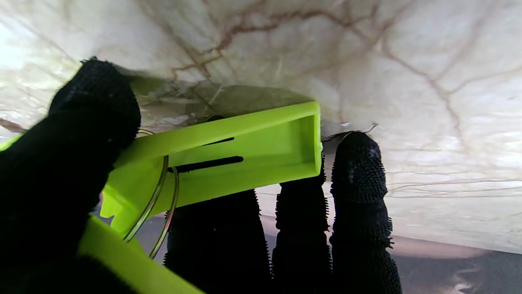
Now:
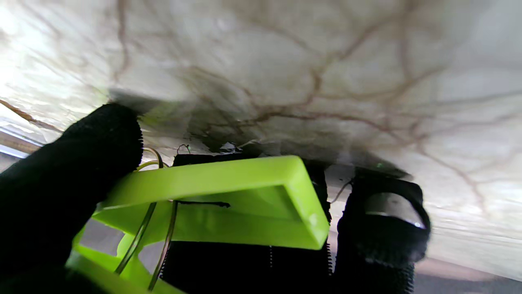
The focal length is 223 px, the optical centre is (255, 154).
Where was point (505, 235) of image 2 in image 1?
[487, 178]
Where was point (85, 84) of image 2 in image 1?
[37, 34]
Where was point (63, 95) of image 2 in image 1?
[18, 62]
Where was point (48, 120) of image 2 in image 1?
[11, 115]
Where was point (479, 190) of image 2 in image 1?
[452, 106]
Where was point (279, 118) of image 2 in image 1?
[242, 35]
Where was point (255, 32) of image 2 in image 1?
out of view
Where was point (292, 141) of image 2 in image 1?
[261, 74]
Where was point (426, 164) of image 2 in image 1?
[397, 76]
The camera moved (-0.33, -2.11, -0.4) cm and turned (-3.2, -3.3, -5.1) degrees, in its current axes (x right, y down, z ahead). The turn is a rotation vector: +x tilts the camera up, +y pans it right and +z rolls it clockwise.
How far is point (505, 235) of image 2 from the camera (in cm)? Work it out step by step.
In image 1: (487, 178)
Lens distortion: too large to triangulate
Estimated depth ≈ 9.7 cm
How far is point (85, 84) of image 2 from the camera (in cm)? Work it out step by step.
In image 1: (37, 34)
Lens distortion: small
Without the rotation = (37, 34) rotated by (3.2, 3.3, 5.1) degrees = (66, 6)
Parallax in y = 6 − 84 = -78 px
Pixels from centre = 6 − 154 = -148 px
Depth = (focal length × move down − pixels from centre × move ahead) / parallax = (223 × (-2.11) − (-148) × (-0.4)) / (-78) = (-470.53 − 59.2) / (-78) = -529.73 / (-78) = 6.8 cm
